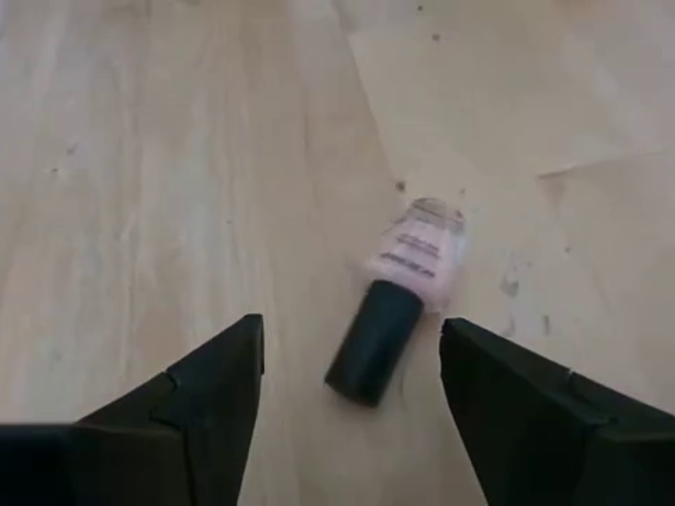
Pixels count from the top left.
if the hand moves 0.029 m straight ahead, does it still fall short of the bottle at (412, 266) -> No.
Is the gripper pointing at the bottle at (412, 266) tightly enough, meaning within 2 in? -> Yes.
